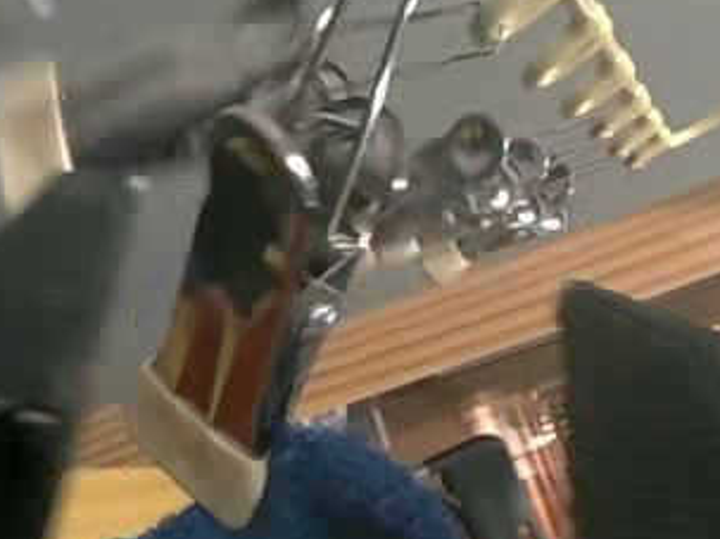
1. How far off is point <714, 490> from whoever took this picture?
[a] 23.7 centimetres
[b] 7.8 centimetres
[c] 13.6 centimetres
[b] 7.8 centimetres
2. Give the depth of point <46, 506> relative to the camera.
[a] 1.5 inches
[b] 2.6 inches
[b] 2.6 inches
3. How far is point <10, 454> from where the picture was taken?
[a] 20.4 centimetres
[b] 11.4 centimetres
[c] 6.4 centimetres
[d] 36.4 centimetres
[c] 6.4 centimetres
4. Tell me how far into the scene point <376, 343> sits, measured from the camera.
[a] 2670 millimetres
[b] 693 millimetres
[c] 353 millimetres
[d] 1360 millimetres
[b] 693 millimetres
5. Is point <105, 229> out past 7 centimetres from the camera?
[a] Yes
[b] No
[a] Yes
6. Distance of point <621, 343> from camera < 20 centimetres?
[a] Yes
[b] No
[a] Yes
